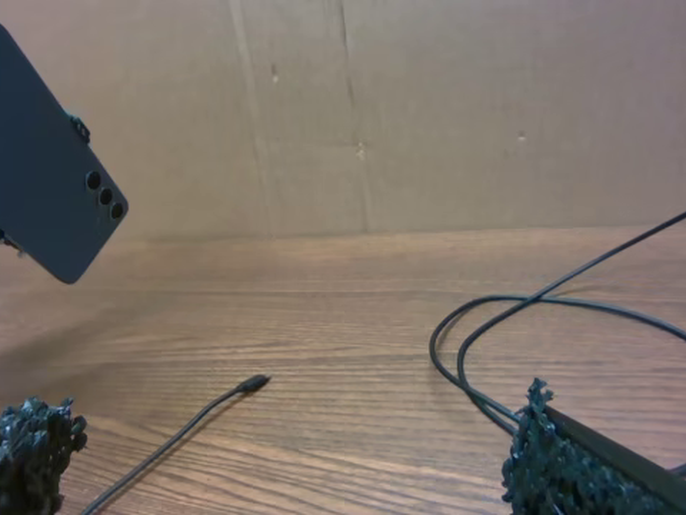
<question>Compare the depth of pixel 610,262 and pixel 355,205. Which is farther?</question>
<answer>pixel 355,205</answer>
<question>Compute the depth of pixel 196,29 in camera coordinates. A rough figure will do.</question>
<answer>60 centimetres</answer>
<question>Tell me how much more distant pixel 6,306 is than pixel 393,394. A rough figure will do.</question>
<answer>24 centimetres</answer>
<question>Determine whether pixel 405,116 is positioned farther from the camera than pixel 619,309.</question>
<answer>yes</answer>
